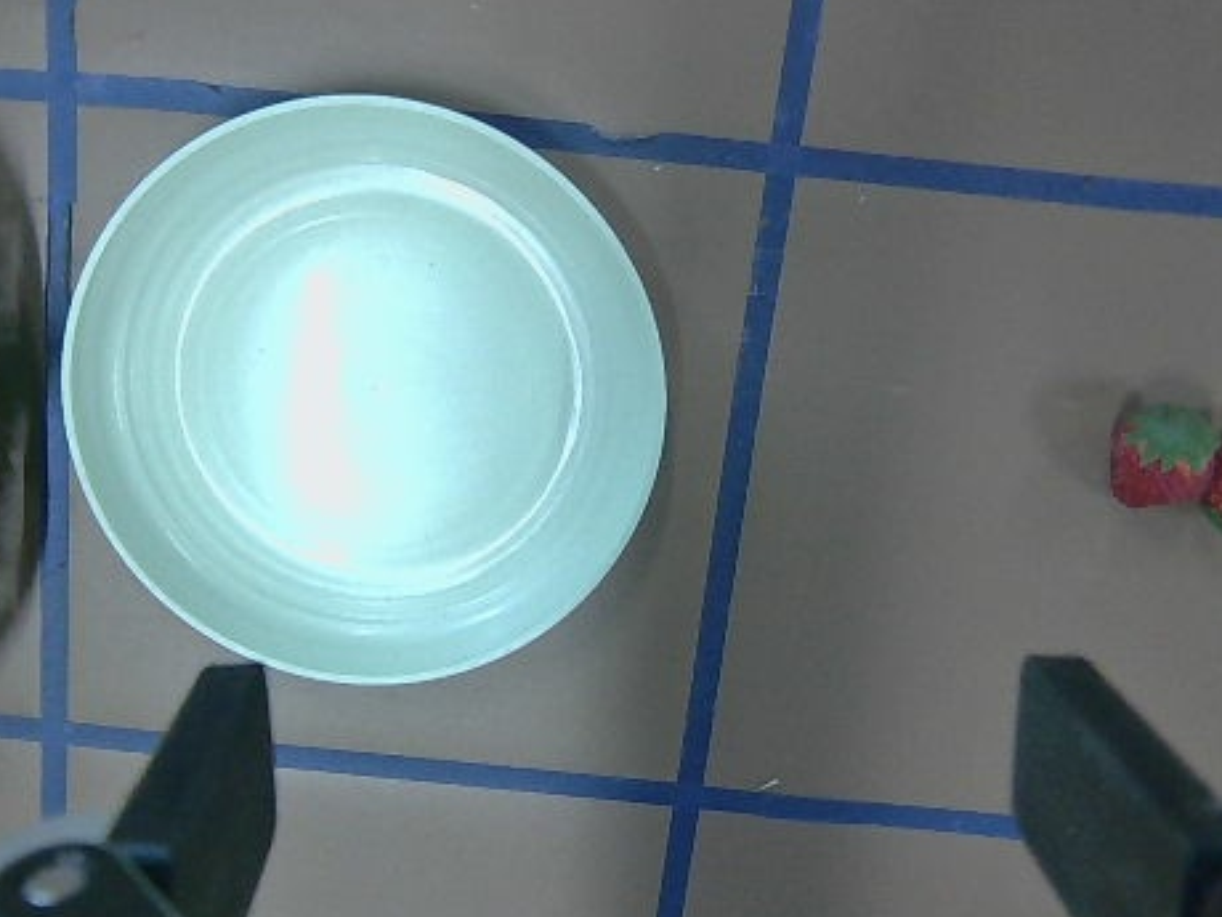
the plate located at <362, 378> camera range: 0.423 metres
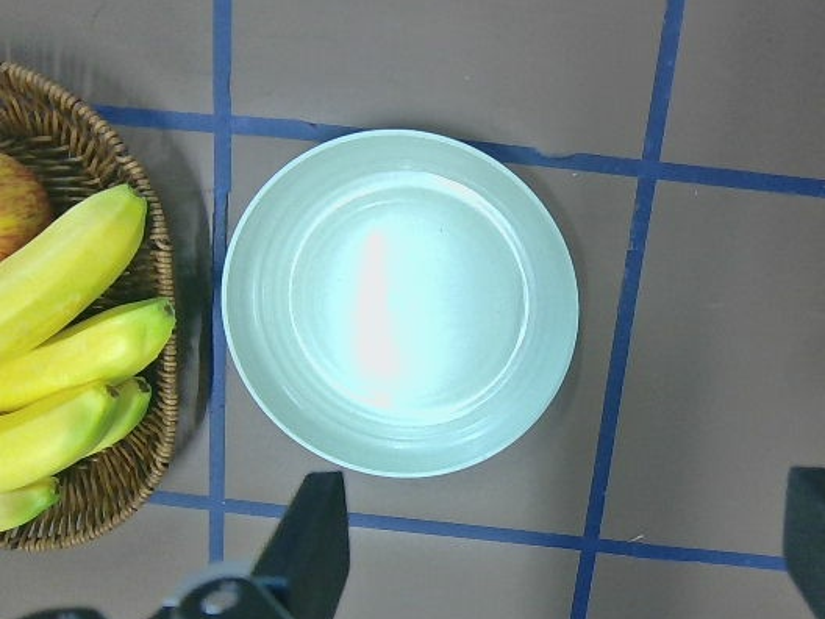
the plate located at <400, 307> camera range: 0.422 metres
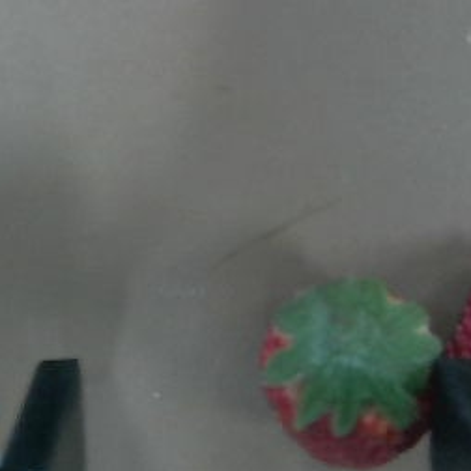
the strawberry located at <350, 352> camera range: 0.142 metres
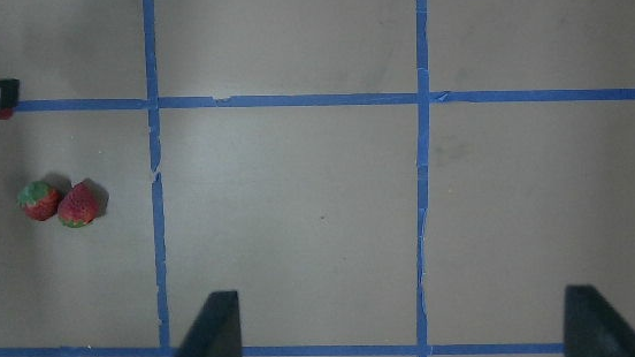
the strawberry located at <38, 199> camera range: 0.462 metres
